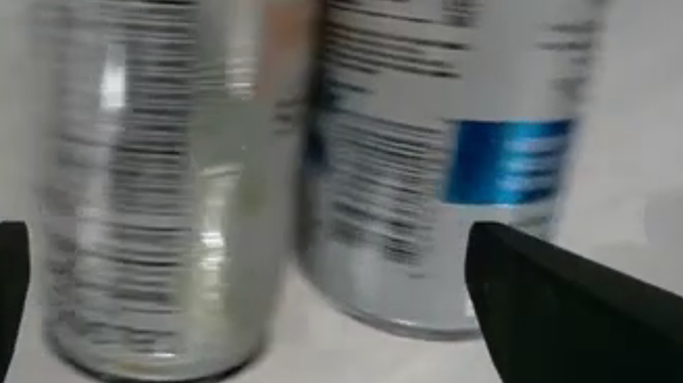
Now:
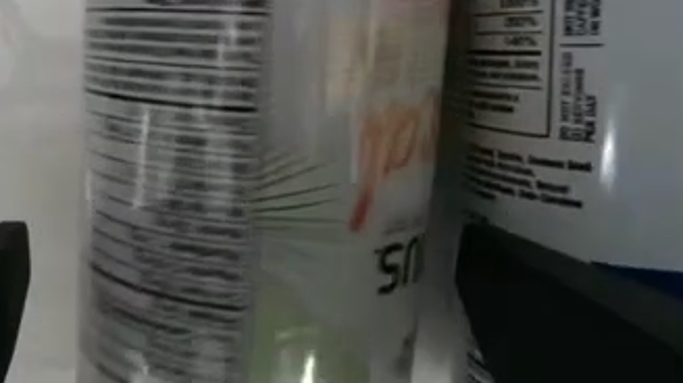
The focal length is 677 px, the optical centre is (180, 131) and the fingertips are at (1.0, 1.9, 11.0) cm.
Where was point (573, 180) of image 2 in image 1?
[449, 56]
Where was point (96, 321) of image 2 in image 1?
[53, 171]
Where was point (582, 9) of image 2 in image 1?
out of view
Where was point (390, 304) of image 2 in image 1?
[281, 143]
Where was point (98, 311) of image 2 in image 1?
[56, 164]
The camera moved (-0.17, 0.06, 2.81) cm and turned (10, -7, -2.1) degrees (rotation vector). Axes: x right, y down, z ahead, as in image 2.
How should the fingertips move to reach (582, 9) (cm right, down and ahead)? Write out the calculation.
In image 1: out of view, so can't triangulate
Depth by eye ≈ 9.0 cm
Right of the camera = (x - centre x) × depth / focal length = (582 - 180) × 9.0 / 677 = 5.3 cm
Down from the camera = (y - centre y) × depth / focal length = (9 - 131) × 9.0 / 677 = -1.6 cm
From the fingertips = (right, down, depth) - fingertips = (5.3, -1.6, 9.0) - (1.0, 1.9, 11.0) = (4.3, -3.5, -2.0) cm
Between the fingers? no
